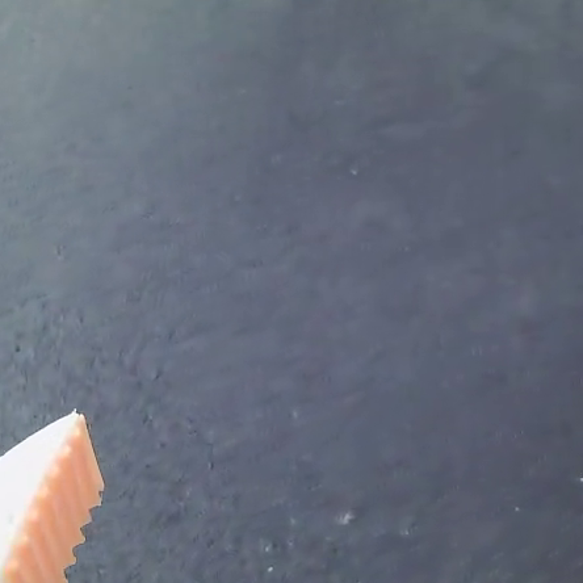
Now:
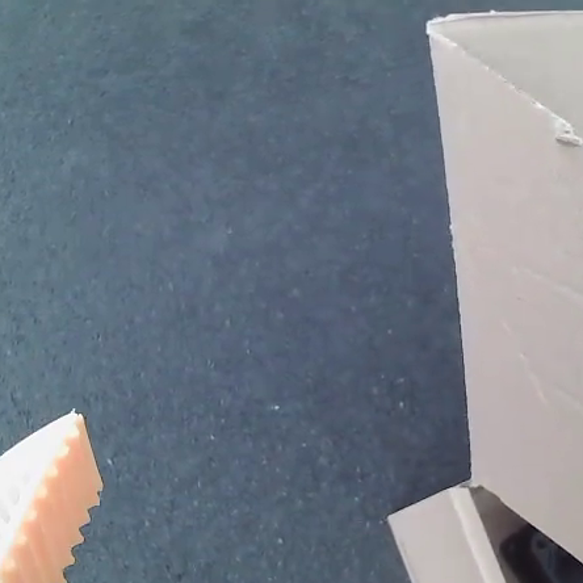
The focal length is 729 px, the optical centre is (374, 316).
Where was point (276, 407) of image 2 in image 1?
[582, 478]
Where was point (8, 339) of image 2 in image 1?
[294, 398]
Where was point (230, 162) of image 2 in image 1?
[532, 224]
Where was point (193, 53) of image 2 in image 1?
[480, 107]
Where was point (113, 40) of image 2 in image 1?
[392, 87]
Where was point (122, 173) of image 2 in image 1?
[419, 231]
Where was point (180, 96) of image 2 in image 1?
[473, 152]
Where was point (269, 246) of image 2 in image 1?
[576, 313]
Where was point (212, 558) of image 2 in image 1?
out of view
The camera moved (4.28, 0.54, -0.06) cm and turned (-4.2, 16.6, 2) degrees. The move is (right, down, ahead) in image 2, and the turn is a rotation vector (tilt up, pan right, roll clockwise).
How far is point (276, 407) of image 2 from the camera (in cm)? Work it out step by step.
Same point in image 1: (582, 478)
Lens distortion: too large to triangulate
Depth by eye ≈ 29.1 cm
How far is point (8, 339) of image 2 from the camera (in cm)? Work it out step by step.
Same point in image 1: (294, 398)
Lens distortion: too large to triangulate
Depth by eye ≈ 27.5 cm
